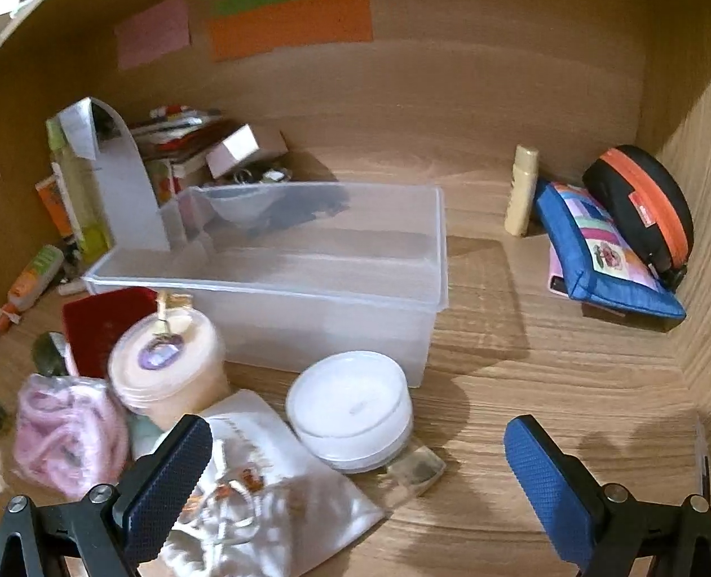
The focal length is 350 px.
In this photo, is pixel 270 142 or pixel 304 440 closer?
pixel 304 440

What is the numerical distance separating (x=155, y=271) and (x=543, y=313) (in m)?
0.35

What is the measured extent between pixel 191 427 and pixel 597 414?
23.5cm

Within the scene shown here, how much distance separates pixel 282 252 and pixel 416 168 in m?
0.19

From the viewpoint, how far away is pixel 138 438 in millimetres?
171

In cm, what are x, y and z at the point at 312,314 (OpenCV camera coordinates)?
(-2.4, 1.4, 19.0)

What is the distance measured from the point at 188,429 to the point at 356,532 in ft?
0.34

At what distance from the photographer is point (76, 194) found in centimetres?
33.8

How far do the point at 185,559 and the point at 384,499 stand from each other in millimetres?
105

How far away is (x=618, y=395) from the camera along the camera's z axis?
191mm

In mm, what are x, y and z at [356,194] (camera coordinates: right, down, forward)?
(0, -85, 309)

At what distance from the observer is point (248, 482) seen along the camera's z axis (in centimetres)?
11.9

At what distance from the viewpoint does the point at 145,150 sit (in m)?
0.32

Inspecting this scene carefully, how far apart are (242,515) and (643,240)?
32.5 cm

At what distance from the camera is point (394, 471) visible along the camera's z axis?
0.525ft

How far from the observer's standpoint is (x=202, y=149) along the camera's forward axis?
0.37 metres

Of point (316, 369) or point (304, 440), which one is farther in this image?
point (316, 369)

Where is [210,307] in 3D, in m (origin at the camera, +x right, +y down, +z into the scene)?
(-0.094, 0.011, 0.212)

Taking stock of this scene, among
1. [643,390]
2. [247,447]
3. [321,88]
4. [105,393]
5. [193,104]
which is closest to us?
[247,447]

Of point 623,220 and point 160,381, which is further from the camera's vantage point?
point 623,220

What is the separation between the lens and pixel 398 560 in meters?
0.13

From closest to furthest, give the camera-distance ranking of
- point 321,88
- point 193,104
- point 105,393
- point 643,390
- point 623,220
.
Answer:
1. point 105,393
2. point 643,390
3. point 623,220
4. point 321,88
5. point 193,104

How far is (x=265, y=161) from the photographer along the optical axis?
395 mm
